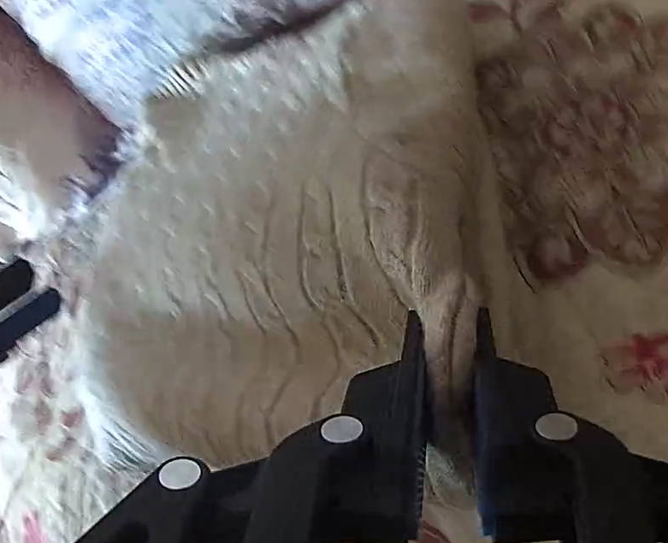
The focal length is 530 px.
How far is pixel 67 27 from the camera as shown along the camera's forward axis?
28.4 centimetres

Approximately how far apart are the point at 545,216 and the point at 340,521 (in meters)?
0.147

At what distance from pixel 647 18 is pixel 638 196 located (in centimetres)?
8.5

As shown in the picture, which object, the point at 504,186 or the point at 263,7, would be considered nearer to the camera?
the point at 504,186

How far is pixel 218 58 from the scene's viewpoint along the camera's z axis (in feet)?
1.041

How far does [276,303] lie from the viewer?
0.169 metres

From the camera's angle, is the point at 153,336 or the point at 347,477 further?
the point at 153,336

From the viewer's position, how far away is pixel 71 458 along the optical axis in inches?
12.83

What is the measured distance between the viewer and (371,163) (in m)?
0.160

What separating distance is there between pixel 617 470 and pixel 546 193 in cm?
14.2

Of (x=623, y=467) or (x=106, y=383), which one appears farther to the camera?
(x=106, y=383)

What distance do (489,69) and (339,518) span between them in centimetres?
20.4

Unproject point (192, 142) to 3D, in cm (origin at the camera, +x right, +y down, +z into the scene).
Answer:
(-7.2, -6.1, 25.0)

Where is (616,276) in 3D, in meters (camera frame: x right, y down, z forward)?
(0.093, 0.004, 0.158)

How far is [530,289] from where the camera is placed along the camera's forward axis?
17.6cm

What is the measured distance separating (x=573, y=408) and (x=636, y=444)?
2.4 centimetres

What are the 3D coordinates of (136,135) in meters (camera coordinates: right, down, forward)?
(-0.151, -0.094, 0.365)

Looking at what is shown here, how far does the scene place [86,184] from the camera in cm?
41.1

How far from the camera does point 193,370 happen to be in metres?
0.187

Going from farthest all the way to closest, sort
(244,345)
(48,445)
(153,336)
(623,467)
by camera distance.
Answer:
(48,445) > (153,336) > (244,345) > (623,467)

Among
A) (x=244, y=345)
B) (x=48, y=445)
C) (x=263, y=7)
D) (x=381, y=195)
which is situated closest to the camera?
(x=381, y=195)

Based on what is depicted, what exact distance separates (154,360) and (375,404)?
137 millimetres

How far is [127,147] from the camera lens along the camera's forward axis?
389mm
